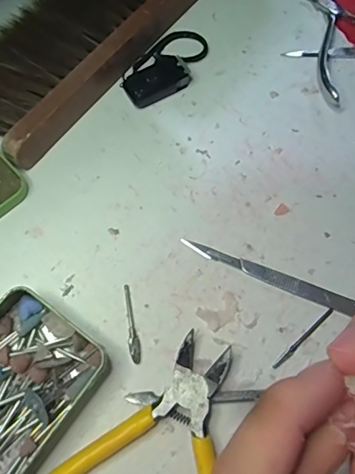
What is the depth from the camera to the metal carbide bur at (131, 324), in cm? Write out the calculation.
Opposite edges: (127, 284), (136, 365)
True span across the view: about 4.6 cm
Span in pixels = sqrt((136 - 127)^2 + (365 - 284)^2) = 81 px
Focal length: about 460 px
Distance = focal length * true span / span in pixels = 460 * 4.6 / 81 = 26.1 cm
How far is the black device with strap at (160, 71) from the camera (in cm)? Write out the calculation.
Opposite edges: (130, 100), (204, 38)
True span across the view: about 7.1 cm
Span in pixels = sqrt((204 - 130)^2 + (100 - 38)^2) = 97 px
Distance = focal length * true span / span in pixels = 460 * 7.1 / 97 = 33.7 cm
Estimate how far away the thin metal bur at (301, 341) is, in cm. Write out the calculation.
Opposite edges: (332, 309), (273, 368)
True span across the view: about 4.8 cm
Span in pixels = sqrt((332 - 273)^2 + (368 - 309)^2) = 83 px
Distance = focal length * true span / span in pixels = 460 * 4.8 / 83 = 26.6 cm
